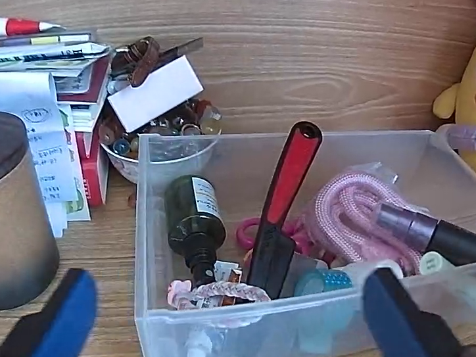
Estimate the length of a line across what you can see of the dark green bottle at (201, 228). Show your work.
True span: about 3.9 cm
Edges: (168, 237), (223, 223)
Apparent span = sqrt((223 - 168)^2 + (237 - 223)^2) = 57 px
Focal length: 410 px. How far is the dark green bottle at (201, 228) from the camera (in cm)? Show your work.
Depth = focal length * true span / apparent span = 410 * 3.9 / 57 = 28.1 cm
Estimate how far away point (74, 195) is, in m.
0.313
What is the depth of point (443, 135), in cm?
39.8
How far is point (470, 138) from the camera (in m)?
0.356
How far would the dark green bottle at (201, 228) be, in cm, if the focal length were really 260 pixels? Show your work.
Depth = focal length * true span / apparent span = 260 * 3.9 / 57 = 17.8 cm
